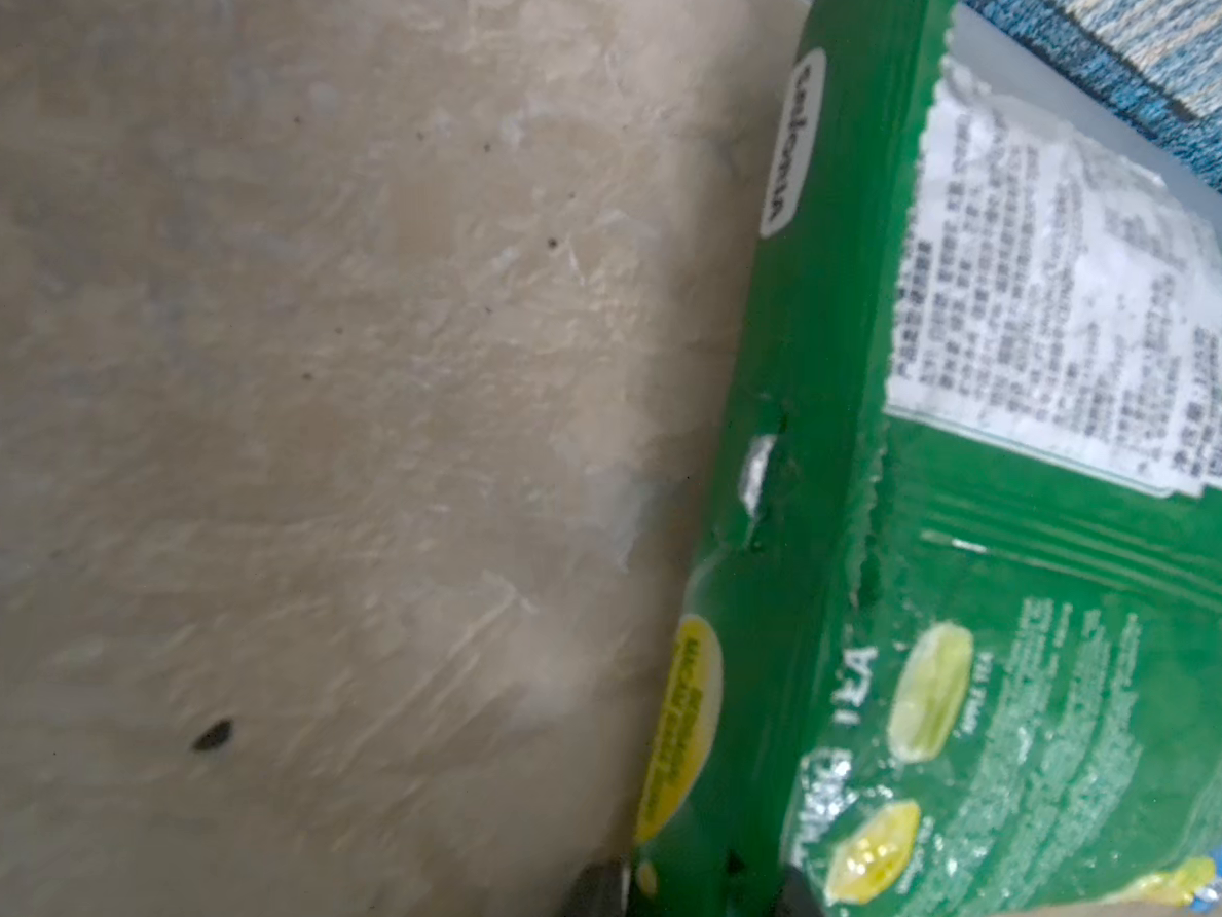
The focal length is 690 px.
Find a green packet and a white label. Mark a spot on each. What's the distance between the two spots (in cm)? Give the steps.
Green packet: pixel (998, 633), depth ~ 9.2 cm
White label: pixel (806, 81), depth ~ 9.0 cm
Difference in the image plane ~ 7.3 cm
Depth difference = 9.2 - 9.0 = 0.2 cm
Distance = sqrt(difference in the image plane**2 + depth difference**2) = sqrt(7.3**2 + 0.2**2) = 7.3 cm
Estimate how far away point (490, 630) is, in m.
0.093
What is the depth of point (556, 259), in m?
0.096
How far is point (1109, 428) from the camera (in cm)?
9.8
